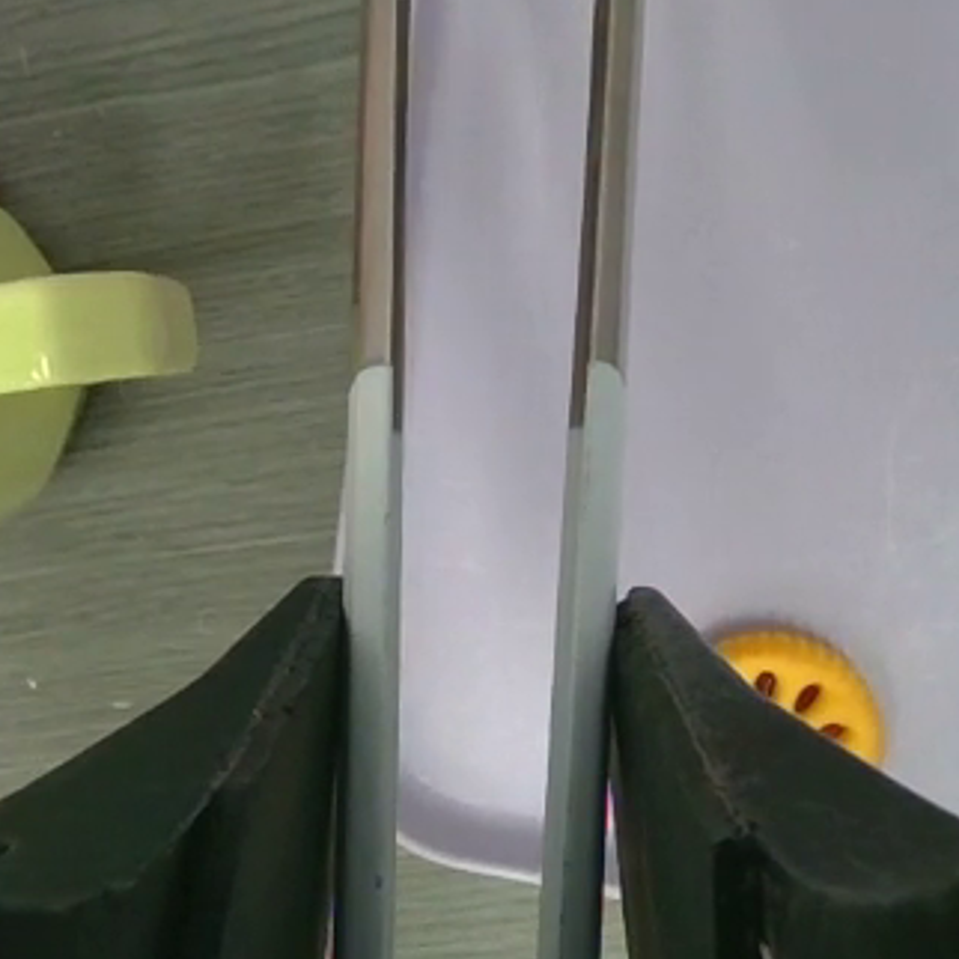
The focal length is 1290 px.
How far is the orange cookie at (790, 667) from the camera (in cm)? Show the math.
Actual span ≈ 3.4 cm
Edges: (740, 635), (883, 727)
Span in the image = √((883 − 740)² + (727 − 635)²) = 170 px
Distance from the camera = focal length × actual span ÷ span in the image = 1290 × 3.4 ÷ 170 = 25.8 cm
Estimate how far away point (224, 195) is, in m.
0.273
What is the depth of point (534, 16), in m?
0.257
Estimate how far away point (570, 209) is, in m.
0.261
